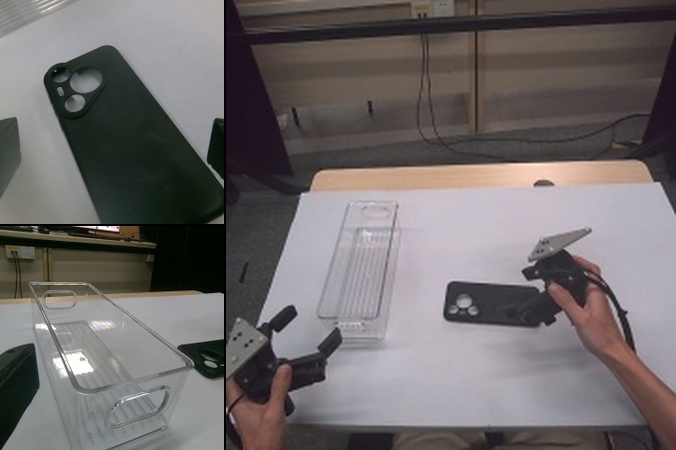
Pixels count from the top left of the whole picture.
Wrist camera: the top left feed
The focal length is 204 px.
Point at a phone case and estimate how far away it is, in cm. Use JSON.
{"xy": [131, 140], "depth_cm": 14.7}
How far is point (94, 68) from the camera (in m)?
0.188
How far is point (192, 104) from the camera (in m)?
0.163
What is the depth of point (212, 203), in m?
0.120
